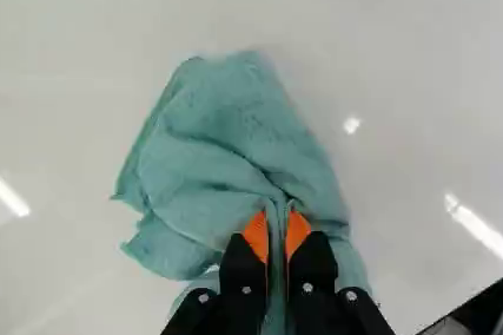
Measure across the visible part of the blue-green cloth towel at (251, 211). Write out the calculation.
Physical span ≈ 12.9 cm
Edges: (186, 280), (317, 143)
Apparent span = √((317 - 186)² + (280 - 143)²) = 190 px
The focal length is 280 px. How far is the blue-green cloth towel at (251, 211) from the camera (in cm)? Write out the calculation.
Depth = focal length · physical span / apparent span = 280 · 12.9 / 190 = 19.0 cm
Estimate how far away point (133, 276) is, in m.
0.319
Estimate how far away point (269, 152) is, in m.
0.190
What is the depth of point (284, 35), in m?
0.188
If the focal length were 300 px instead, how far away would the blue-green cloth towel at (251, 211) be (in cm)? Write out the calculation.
Depth = focal length · physical span / apparent span = 300 · 12.9 / 190 = 20.4 cm
